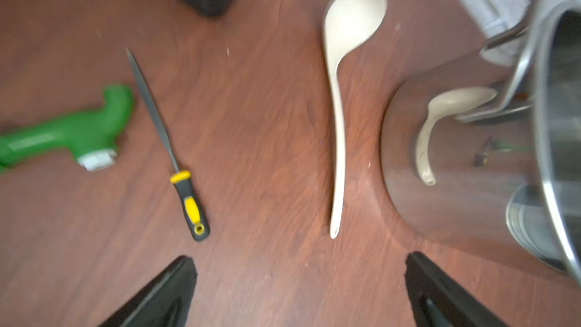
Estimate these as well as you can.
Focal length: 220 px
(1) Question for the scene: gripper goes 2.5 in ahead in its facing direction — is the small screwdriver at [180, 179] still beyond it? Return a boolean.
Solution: true
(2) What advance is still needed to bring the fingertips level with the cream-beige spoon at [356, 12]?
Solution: approx. 9.6 in
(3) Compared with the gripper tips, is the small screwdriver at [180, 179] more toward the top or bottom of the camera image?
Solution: top
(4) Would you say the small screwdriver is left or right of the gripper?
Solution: left
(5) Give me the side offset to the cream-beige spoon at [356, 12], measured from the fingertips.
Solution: right by 2.6 in
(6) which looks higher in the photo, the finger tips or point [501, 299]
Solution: the finger tips
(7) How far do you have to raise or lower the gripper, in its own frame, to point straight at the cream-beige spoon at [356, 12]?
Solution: up by 3.5 in
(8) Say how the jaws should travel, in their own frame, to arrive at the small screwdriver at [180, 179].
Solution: left by 4.1 in, down by 1.1 in, forward by 3.5 in
